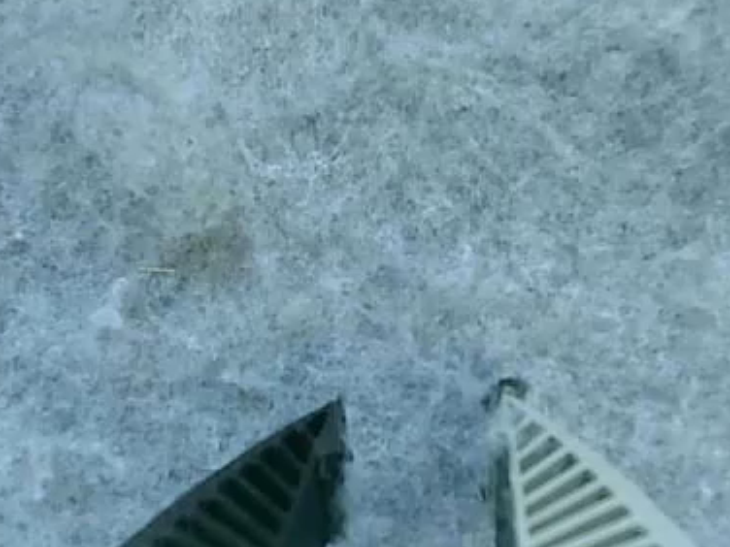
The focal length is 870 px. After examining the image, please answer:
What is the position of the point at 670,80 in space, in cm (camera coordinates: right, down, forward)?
(4.5, -2.8, 12.8)

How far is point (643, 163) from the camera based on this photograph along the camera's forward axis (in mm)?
128

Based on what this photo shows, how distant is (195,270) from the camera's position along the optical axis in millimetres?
140

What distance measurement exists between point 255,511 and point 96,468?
0.148 feet

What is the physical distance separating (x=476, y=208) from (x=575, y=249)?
0.016 metres

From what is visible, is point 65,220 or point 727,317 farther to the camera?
point 65,220

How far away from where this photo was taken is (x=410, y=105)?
5.35 inches

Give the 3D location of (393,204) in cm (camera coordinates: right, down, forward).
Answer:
(0.4, -1.1, 13.5)

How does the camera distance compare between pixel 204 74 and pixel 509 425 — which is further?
pixel 204 74

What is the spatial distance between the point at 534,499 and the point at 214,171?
73 millimetres

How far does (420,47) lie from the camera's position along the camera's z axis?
0.448 feet

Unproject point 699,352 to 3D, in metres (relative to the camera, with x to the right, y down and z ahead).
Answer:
(0.047, 0.011, 0.124)

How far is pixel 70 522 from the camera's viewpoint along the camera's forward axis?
0.141m

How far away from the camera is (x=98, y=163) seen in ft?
0.479

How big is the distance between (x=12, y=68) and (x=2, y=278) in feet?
0.117

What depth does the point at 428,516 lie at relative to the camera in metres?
0.130

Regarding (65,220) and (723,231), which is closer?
(723,231)

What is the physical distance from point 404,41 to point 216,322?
0.174ft

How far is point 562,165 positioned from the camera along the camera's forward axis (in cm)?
13.0

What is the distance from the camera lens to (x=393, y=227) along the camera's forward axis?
5.30 inches

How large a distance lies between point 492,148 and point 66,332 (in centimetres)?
7.5
